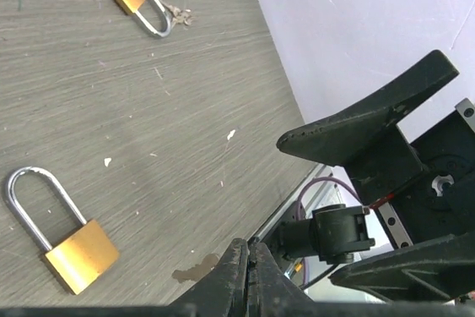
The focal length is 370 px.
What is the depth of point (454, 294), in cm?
20.8
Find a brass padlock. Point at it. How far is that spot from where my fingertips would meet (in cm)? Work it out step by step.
Where the fingertips would meet: pixel (246, 245), depth ≈ 14.9 cm
Brass padlock: pixel (84, 254), depth ≈ 32.6 cm
Ahead = object depth - fingertip depth = 32.6 - 14.9 = 17.7 cm
Right of the fingertips ≈ -14.8 cm
Down from the fingertips ≈ 3.0 cm
Total distance = √(ahead² + right² + down²) = √(17.7² + (-14.8)² + 3.0²) = 23.3 cm
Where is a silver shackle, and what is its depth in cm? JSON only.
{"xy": [17, 208], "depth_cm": 30.0}
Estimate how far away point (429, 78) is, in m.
0.227
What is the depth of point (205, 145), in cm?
51.7
